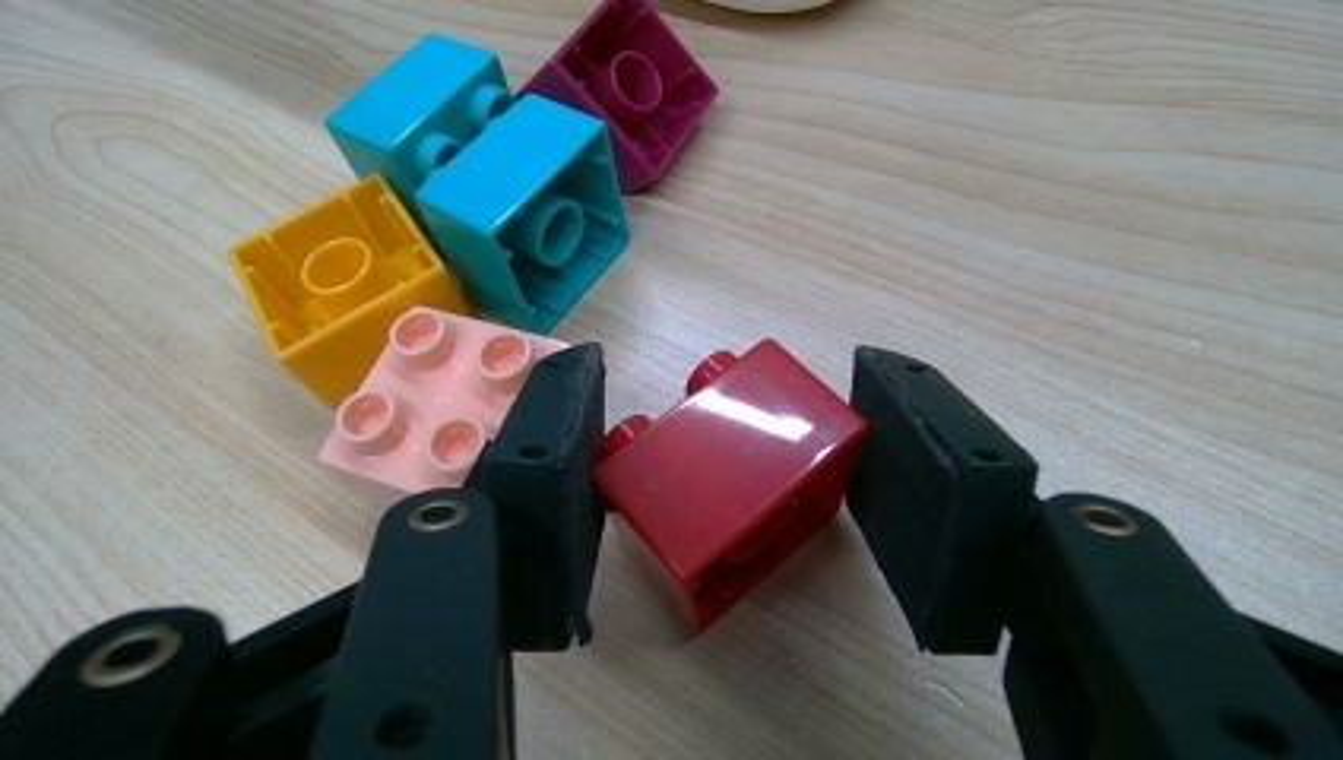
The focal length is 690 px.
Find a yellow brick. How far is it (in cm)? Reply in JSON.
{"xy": [343, 292], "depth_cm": 12.2}
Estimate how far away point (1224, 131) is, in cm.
15.0
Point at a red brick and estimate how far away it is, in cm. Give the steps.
Pixel: (730, 476)
Endpoints: (644, 540), (835, 394)
Size in the image = √((835 − 644)² + (540 − 394)²) = 240 px
Physical size ≈ 3.0 cm
Depth = focal length × physical size / size in the image = 690 × 3.0 / 240 = 8.6 cm
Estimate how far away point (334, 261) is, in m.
0.128
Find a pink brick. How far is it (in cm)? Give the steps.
Pixel: (438, 397)
Endpoints: (384, 483), (486, 323)
Size in the image = √((486 − 384)² + (483 − 323)²) = 190 px
Physical size ≈ 3.0 cm
Depth = focal length × physical size / size in the image = 690 × 3.0 / 190 = 10.9 cm
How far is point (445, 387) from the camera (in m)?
0.110
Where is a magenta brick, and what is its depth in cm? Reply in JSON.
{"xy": [628, 87], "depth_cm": 15.2}
